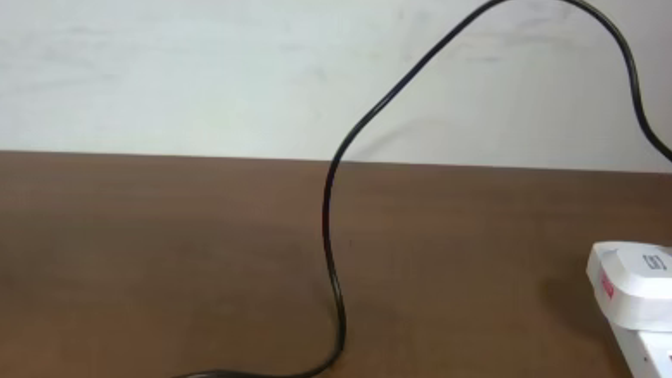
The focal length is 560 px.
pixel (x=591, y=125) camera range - 595 millimetres
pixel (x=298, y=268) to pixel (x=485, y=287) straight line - 139 millimetres
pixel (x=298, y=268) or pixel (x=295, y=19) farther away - Pixel (x=295, y=19)
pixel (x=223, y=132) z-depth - 632 millimetres
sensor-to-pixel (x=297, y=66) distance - 594 millimetres
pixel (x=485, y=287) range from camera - 422 millimetres
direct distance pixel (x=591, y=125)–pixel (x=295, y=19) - 315 millimetres
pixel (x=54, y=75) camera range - 619 millimetres
